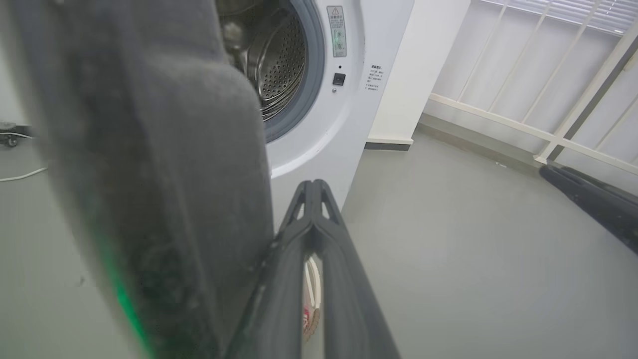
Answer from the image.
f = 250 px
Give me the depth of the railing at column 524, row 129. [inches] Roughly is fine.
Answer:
61
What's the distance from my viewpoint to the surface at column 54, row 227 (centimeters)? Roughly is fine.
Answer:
62
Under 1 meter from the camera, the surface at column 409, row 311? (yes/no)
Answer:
Yes
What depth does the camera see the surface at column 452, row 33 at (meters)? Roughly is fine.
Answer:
1.10
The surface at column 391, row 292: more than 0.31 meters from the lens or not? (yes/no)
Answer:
Yes
